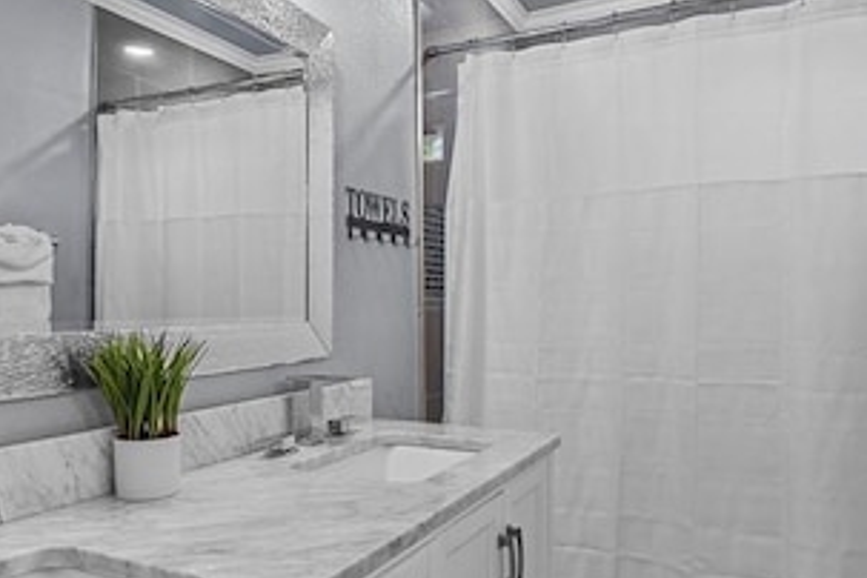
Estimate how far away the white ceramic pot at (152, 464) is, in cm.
114.2
